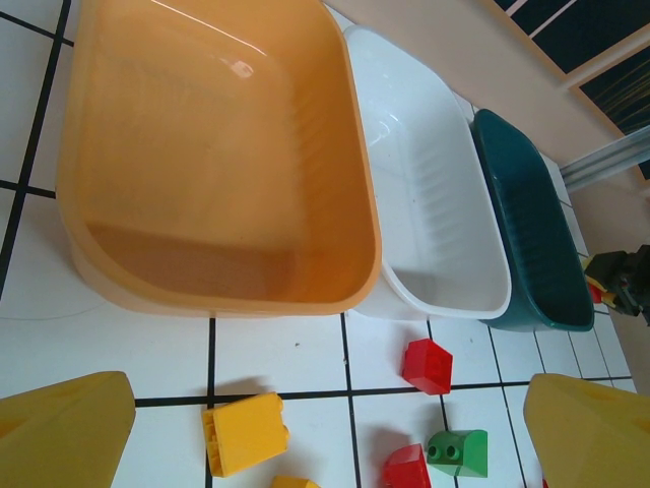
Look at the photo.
Does the red sloped lego seen at (428,366) have a width larger than 20 millimetres? Write 1 for yes and 0 for no.
1
The red sloped lego seen at (428,366) and the yellow lego seen at (244,435): which one is nearer to the camera?
The yellow lego.
Would a 30 millimetres slot accommodate the yellow lego seen at (244,435) widthwise? Write 1 for yes and 0 for no.
0
Need depth of the green lego seen at (457,447) from the camera.
281 millimetres.
